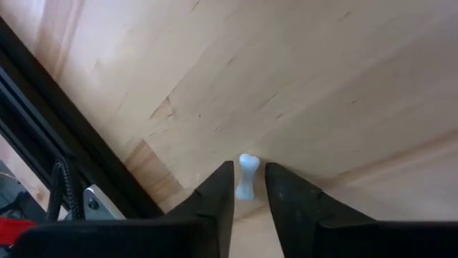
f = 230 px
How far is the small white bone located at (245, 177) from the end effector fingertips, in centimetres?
0.6
